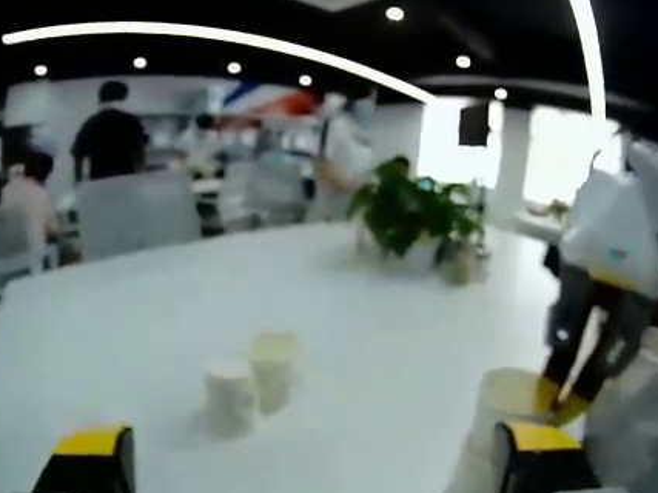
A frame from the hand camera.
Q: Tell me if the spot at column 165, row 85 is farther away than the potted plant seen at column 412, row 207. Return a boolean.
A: True
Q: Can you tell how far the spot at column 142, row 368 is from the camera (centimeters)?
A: 41
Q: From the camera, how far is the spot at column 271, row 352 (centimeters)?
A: 36
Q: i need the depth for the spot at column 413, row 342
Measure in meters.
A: 0.56
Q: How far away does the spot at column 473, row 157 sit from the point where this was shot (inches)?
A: 209
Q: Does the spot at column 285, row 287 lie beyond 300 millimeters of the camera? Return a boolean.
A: True
